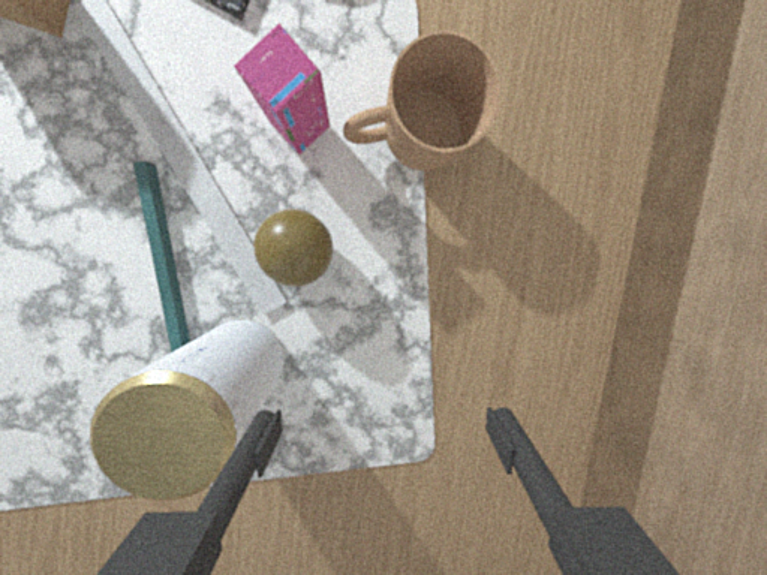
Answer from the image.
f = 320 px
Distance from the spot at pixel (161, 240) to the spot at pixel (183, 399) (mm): 148 mm
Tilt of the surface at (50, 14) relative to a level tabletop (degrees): 90°
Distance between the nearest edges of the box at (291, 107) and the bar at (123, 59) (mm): 60 mm
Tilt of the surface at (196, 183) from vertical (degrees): 90°
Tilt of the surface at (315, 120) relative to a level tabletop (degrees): 90°
